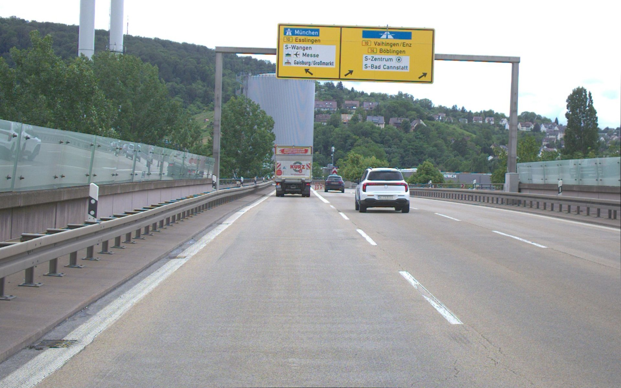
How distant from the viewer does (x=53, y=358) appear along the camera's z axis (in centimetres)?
904

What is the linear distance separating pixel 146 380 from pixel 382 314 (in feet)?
14.6

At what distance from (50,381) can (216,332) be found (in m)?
2.92

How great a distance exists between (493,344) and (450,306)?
279 centimetres

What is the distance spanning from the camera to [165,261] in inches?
734

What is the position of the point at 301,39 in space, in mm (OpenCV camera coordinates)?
(-331, -7559, 56190)

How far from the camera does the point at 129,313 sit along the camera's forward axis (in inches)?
473

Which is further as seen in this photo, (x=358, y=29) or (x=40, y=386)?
(x=358, y=29)

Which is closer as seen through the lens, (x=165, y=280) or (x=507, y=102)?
(x=165, y=280)

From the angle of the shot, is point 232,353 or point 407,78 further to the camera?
point 407,78

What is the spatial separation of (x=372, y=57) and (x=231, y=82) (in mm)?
7298

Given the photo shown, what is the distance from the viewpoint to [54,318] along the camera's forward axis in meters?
11.0

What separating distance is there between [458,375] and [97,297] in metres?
5.57

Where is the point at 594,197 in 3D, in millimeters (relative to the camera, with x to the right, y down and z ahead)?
(9598, 259, 37108)

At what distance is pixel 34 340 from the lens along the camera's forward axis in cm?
966

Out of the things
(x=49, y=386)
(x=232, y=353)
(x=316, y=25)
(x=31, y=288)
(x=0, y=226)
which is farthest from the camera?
(x=316, y=25)

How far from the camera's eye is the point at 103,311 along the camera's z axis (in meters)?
12.1

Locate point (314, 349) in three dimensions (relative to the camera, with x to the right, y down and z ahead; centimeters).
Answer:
(6, 140, 977)

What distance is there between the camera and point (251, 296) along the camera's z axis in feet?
45.2

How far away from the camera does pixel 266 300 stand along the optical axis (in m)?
13.4

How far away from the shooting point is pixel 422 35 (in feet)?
184

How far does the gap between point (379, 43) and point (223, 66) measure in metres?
8.07

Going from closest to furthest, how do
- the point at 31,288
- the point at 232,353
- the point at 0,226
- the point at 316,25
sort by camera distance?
the point at 232,353 → the point at 31,288 → the point at 0,226 → the point at 316,25
